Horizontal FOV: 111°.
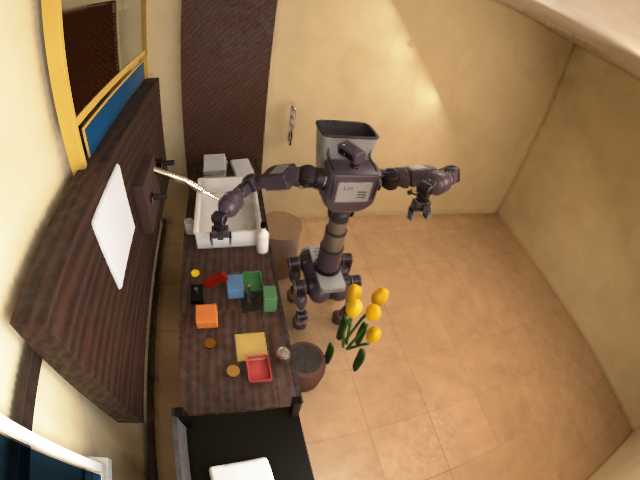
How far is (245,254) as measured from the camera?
1955 millimetres

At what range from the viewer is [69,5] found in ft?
2.403

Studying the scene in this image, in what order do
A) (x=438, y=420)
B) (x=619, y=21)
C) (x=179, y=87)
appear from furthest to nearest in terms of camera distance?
1. (x=179, y=87)
2. (x=438, y=420)
3. (x=619, y=21)

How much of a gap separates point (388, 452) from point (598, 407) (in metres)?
2.441

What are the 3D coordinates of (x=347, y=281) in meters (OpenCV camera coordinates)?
(0.196, 0.296, 2.329)

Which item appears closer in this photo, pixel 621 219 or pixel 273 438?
pixel 273 438

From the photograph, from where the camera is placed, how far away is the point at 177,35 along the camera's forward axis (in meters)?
1.994

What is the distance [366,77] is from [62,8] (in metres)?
2.413

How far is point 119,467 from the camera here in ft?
3.849

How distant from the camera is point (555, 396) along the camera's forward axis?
2.336 m

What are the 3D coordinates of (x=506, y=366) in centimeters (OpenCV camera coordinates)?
(173.2, 117.5, 256.2)

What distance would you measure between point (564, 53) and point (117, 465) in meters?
5.345

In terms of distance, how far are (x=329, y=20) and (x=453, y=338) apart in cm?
291.7

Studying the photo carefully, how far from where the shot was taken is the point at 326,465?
1.839m

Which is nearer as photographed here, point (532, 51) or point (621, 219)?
point (621, 219)

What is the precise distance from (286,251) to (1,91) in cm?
228.9

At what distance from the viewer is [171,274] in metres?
2.778

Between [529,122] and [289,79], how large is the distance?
9.763 feet

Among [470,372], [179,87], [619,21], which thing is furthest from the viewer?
[470,372]

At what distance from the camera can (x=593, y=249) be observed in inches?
110.74

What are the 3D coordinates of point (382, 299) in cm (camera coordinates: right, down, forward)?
(35.1, 33.5, 180.7)

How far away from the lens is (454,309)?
2989 mm

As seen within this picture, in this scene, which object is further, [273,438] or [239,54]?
[239,54]
